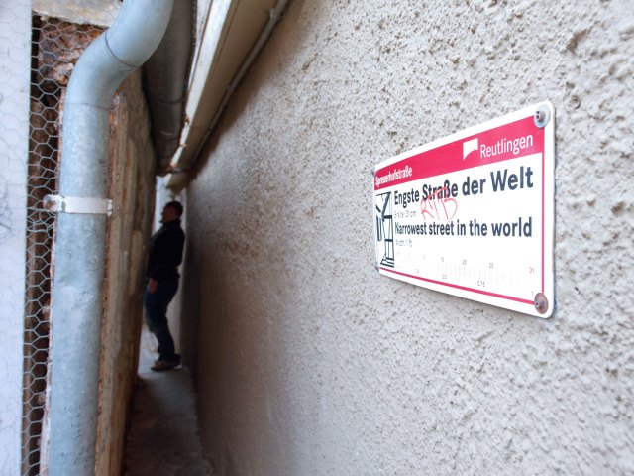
(1) How much is the distance from the dark jeans at column 160, row 317 to the sign at column 475, row 213?
Solution: About 463 centimeters
(2) the depth at the sign at column 475, row 213?
Solution: About 79 centimeters
(3) Is the person standing in alley nearer the camera than the point at column 489, row 343, or is it the reverse?
Solution: The point at column 489, row 343
(4) Tell which is farther away: the point at column 68, row 347 or the dark jeans.
Solution: The dark jeans
